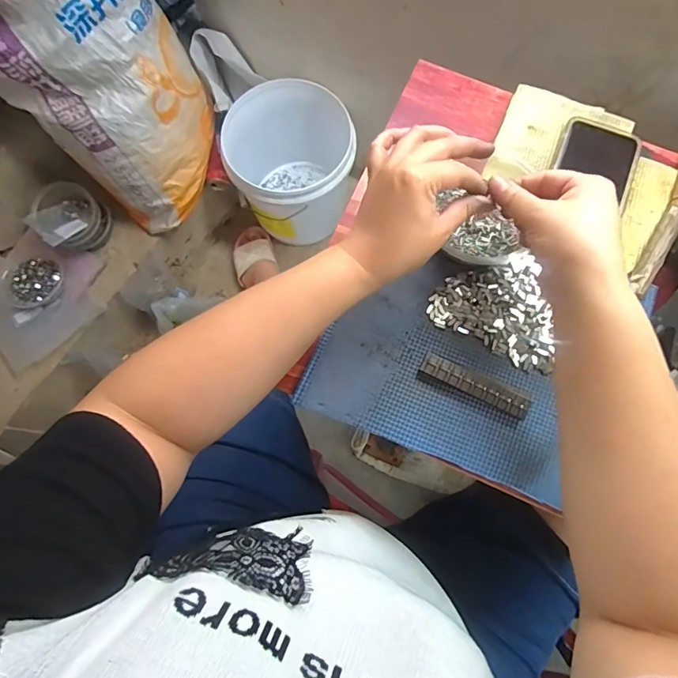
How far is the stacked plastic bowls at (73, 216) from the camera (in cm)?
90.4
